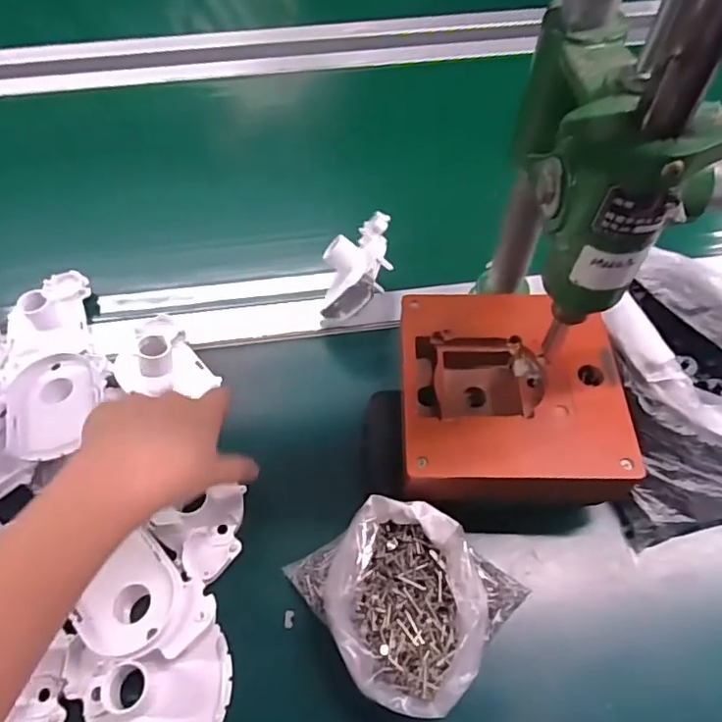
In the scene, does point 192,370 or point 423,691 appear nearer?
point 423,691

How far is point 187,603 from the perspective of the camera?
35.4 centimetres

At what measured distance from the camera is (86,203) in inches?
62.26

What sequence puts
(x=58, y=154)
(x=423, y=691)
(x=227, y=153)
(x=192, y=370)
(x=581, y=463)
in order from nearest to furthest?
(x=423, y=691)
(x=581, y=463)
(x=192, y=370)
(x=58, y=154)
(x=227, y=153)

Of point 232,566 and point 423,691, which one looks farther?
point 232,566

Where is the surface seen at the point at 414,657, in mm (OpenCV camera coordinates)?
(32, 177, 332)

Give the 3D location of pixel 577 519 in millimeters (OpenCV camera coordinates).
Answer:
(165, 121, 426)

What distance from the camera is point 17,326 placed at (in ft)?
1.616

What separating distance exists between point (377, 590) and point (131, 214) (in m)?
1.731

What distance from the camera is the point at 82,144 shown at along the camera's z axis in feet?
5.009

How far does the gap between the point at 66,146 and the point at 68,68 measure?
2.009 ft

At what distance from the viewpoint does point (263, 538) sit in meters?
0.403

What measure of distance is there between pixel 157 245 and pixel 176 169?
25.4 centimetres

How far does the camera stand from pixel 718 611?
1.192 ft

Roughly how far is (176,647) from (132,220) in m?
1.686

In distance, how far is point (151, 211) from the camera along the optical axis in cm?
181.7

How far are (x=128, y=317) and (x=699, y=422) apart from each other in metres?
0.486

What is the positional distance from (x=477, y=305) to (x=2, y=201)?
1.427m

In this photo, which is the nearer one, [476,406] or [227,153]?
[476,406]

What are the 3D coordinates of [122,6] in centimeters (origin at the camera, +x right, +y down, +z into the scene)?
(-52.6, -78.1, 122.7)

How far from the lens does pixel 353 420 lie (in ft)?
1.549

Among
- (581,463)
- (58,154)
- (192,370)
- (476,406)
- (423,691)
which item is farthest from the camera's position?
(58,154)

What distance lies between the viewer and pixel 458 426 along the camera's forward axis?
0.374m
